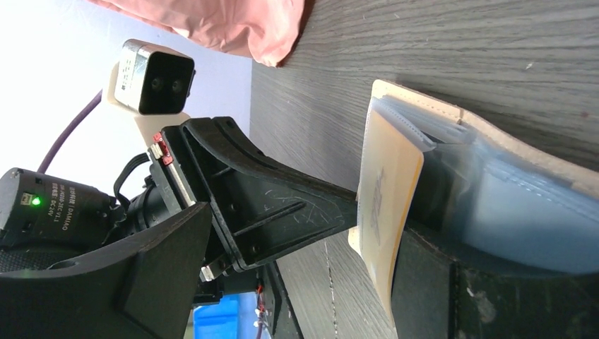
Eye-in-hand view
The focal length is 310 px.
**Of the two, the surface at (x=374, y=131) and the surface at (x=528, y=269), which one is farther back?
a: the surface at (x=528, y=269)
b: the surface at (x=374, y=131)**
b

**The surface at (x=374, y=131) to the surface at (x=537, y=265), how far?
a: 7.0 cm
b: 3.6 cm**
a

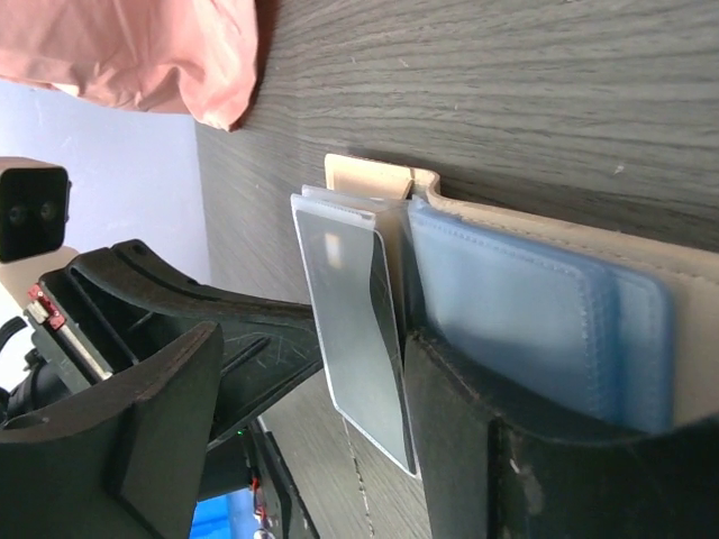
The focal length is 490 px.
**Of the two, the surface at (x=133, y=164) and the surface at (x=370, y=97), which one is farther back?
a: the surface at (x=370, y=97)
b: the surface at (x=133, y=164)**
b

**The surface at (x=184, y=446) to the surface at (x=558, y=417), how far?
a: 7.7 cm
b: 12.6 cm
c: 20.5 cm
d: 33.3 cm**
a

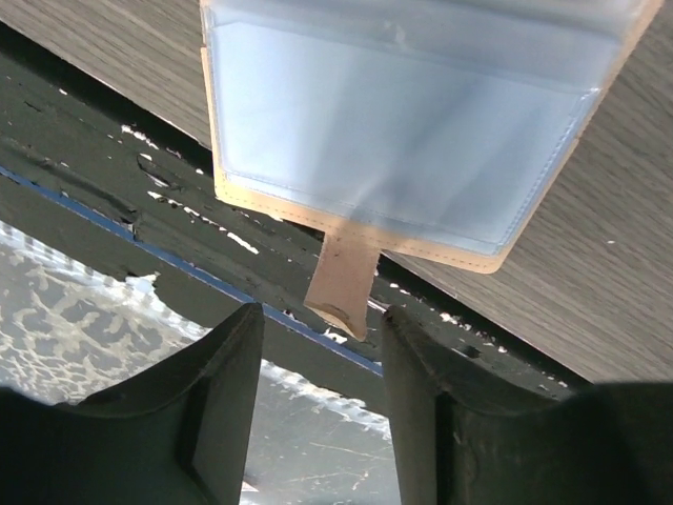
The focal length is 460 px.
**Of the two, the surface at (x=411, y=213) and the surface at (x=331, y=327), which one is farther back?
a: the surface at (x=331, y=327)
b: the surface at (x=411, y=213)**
a

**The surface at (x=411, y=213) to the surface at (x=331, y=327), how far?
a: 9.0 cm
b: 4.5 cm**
a

